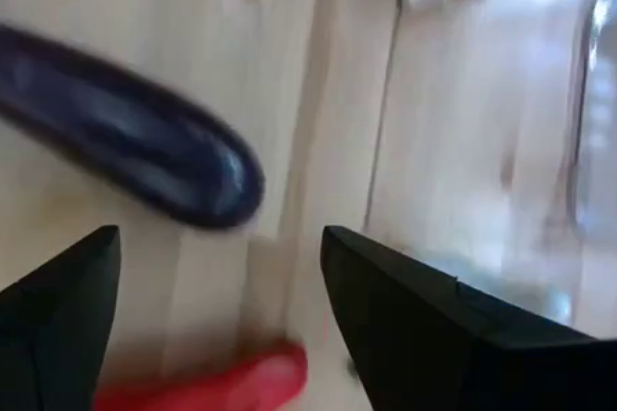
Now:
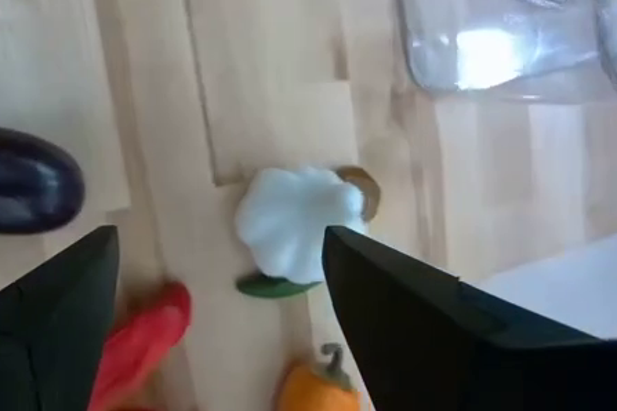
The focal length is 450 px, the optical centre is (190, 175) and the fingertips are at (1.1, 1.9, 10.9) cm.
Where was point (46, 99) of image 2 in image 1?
[239, 107]
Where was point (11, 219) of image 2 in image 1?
[173, 201]
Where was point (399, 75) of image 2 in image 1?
[558, 202]
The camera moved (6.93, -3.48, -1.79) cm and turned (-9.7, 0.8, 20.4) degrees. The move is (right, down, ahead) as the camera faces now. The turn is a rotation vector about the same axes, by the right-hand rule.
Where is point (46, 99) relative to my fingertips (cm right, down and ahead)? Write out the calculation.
Same point in image 1: (239, 107)
Lens distortion: small
With the camera's turn undone = (239, 107) rotated by (9.7, -0.8, -20.4) degrees = (193, 15)
Parallax in x = 193 - 46 = 147 px
Pixels from centre = 193 - 190 = 3 px
Depth = (focal length * move right - pixels from centre * move ahead) / parallax = (450 * 6.93 - 3 * (-1.79)) / 147 = (3118.5 - (-5.37)) / 147 = 3123.87 / 147 = 21.3 cm
Right of the camera = (x - centre x) * depth / focal length = (46 - 190) * 21.3 / 450 = -6.8 cm
Down from the camera = (y - centre y) * depth / focal length = (99 - 175) * 21.3 / 450 = -3.6 cm
Offset = (right, down, depth) - fingertips = (-6.8, -3.6, 21.3) - (1.1, 1.9, 10.9) = (-7.9, -5.5, 10.4) cm
Would the fingertips close on that exact spot? no
